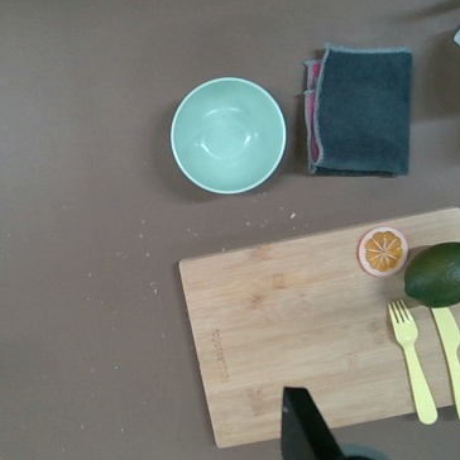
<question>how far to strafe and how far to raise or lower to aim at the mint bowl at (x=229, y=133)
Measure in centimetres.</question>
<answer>right: 7.5 / up: 11.2</answer>
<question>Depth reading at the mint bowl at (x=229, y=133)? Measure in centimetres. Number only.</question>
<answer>54.7</answer>
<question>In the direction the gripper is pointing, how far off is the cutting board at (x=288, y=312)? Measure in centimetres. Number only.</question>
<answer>39.6</answer>
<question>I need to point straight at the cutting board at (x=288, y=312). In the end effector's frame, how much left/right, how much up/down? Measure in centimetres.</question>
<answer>right: 14.7 / down: 9.4</answer>
